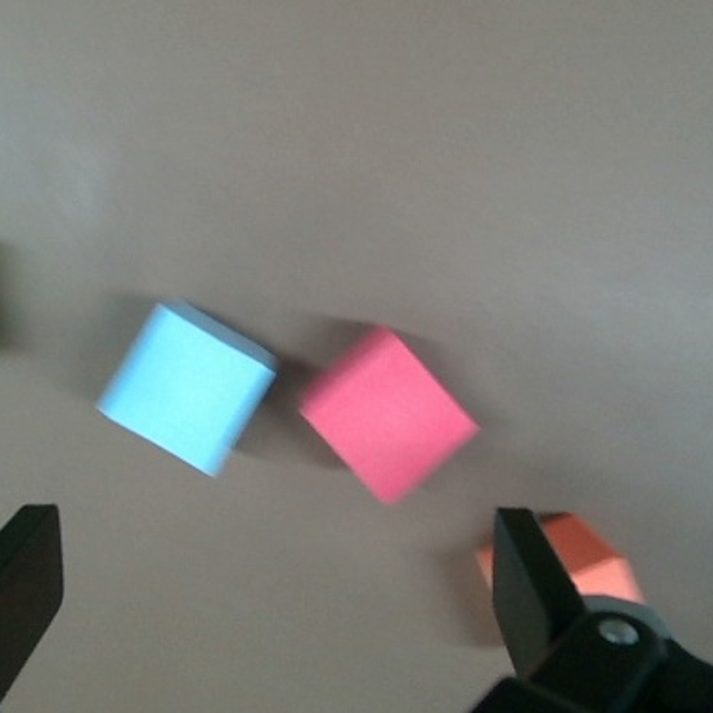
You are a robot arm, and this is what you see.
Q: Please report the distance between the fingertips and the pink cube at (378, 406). Round it.
A: 20 centimetres
Q: Measure the sideways offset of the orange block at (596, 567) from the jaws. Round it.
A: Right 15 centimetres
Q: How far ahead of your fingertips is the orange block at (596, 567), counting only the way the gripper faces? Round it.
A: 19 centimetres
